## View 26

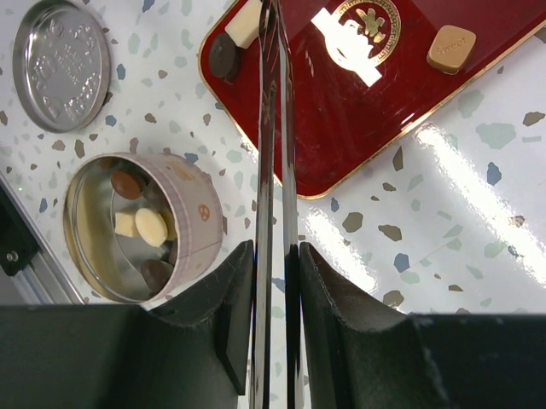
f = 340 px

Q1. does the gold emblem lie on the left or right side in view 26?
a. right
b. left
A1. a

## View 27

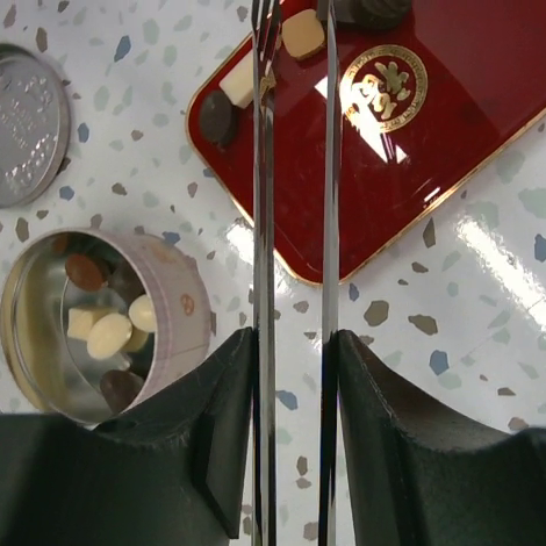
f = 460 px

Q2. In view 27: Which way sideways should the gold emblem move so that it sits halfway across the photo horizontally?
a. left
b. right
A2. a

